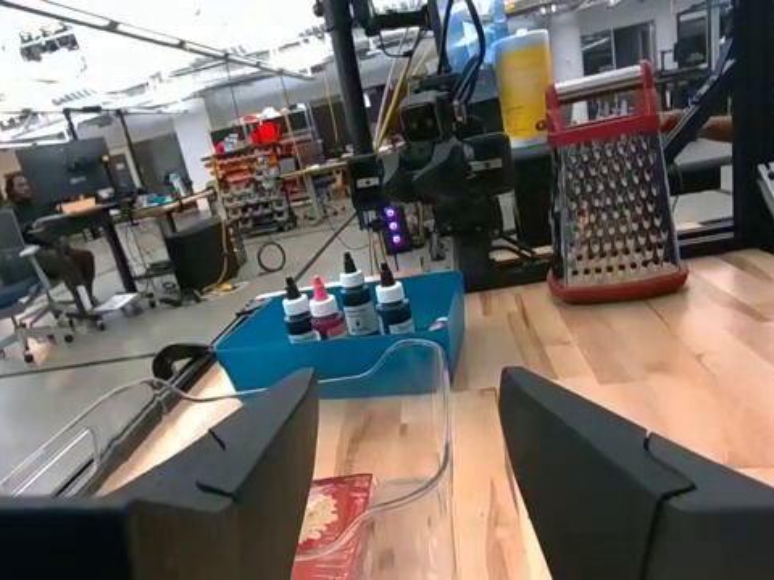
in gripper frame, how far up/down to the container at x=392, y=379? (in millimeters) down 193
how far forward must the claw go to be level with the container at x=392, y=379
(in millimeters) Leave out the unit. 350
